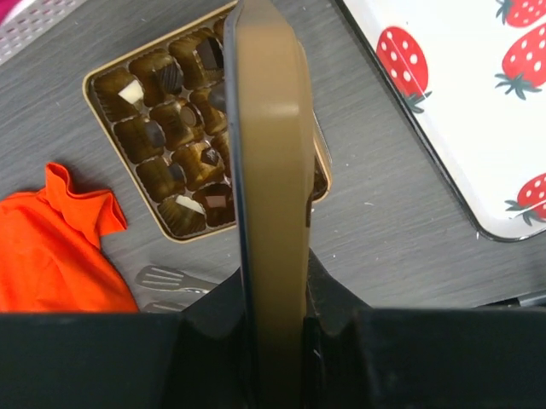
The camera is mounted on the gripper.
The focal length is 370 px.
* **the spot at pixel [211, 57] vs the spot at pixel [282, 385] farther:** spot at pixel [211, 57]
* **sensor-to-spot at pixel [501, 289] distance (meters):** 0.42
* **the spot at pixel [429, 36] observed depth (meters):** 0.32
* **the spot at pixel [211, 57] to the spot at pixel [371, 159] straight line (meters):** 0.18
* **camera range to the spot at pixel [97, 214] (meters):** 0.43
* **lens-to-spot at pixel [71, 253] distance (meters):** 0.45
